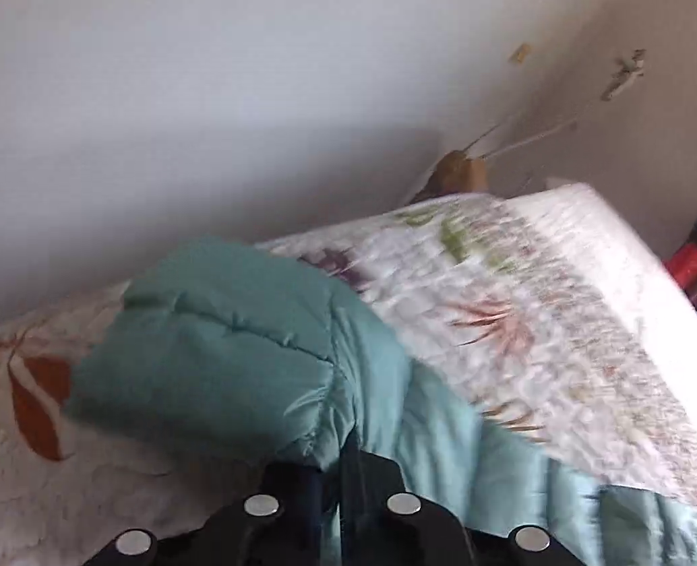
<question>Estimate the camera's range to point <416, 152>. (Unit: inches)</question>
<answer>55.9 in.</answer>
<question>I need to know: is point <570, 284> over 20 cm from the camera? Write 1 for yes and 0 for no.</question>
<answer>1</answer>
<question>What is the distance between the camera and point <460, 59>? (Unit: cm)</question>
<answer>116.4 cm.</answer>
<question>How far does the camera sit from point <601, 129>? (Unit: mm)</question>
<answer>1574 mm.</answer>
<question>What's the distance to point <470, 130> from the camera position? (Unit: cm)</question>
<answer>152.5 cm.</answer>
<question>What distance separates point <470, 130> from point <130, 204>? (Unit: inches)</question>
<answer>50.3 in.</answer>
